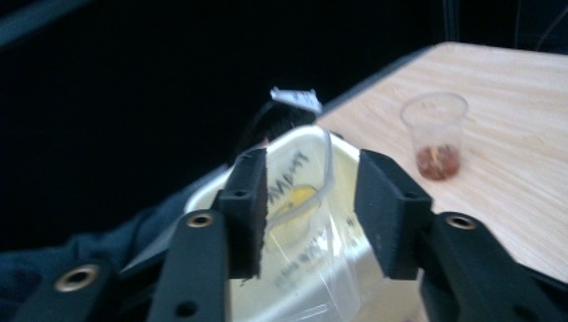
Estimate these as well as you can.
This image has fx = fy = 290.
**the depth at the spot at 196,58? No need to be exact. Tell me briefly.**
I'd say 112 centimetres.

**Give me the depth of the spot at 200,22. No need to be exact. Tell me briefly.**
Maybe 106 centimetres.

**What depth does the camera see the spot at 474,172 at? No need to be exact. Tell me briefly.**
Maybe 36 centimetres.

